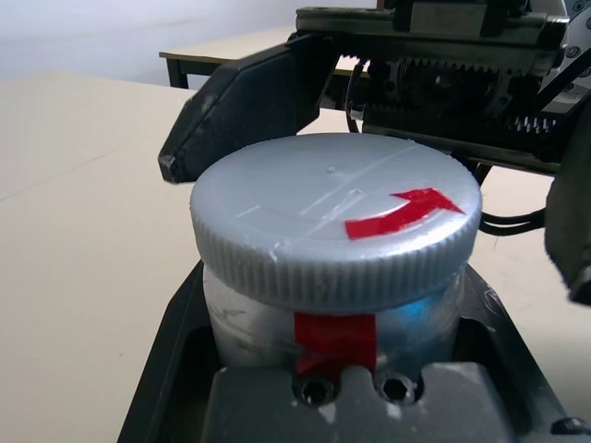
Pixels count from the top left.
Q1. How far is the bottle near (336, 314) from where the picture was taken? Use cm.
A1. 6.3 centimetres

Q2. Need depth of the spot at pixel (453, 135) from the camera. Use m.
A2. 0.122 metres

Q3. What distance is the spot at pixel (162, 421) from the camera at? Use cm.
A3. 6.4 centimetres

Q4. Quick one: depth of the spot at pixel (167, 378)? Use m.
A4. 0.070 metres

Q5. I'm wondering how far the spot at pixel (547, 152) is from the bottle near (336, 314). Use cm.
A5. 8.7 centimetres

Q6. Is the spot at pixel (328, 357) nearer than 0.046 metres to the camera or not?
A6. no

